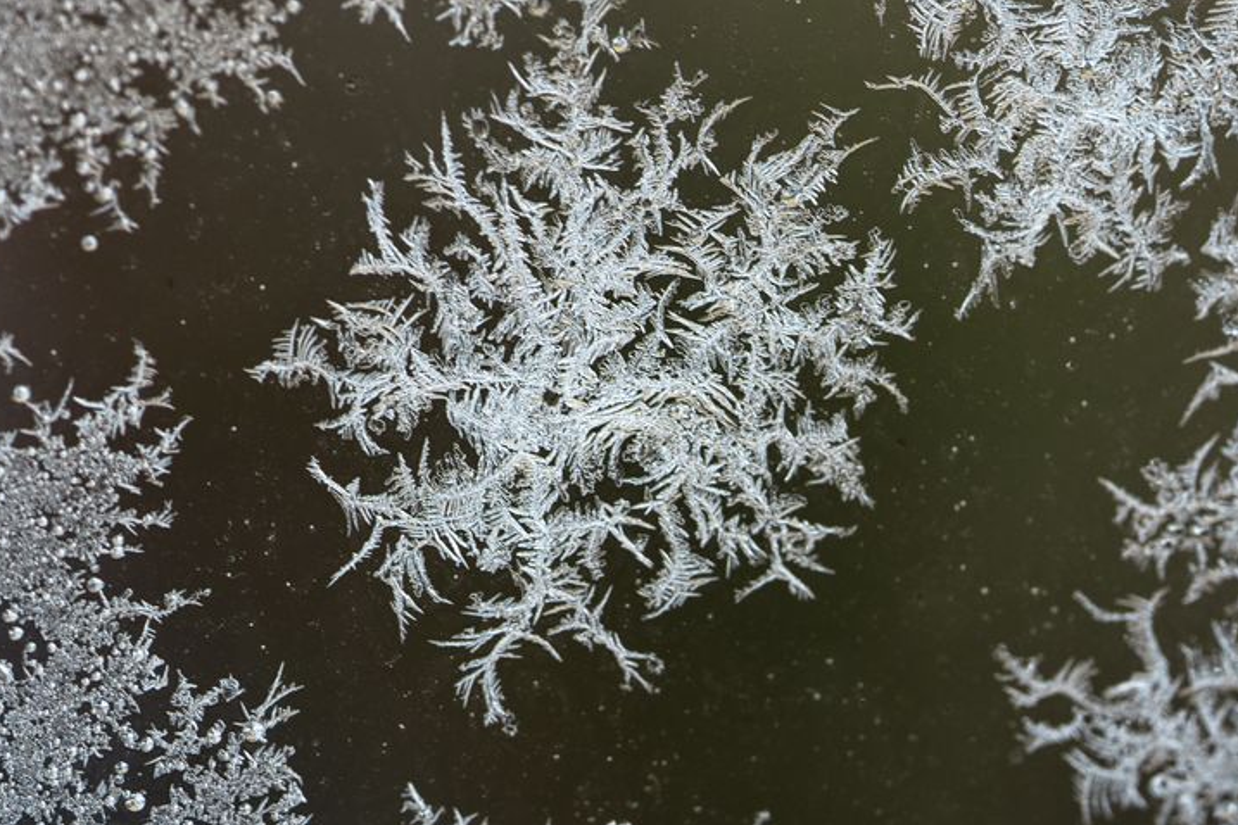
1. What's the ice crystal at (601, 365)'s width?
It measures about 3.0 cm.
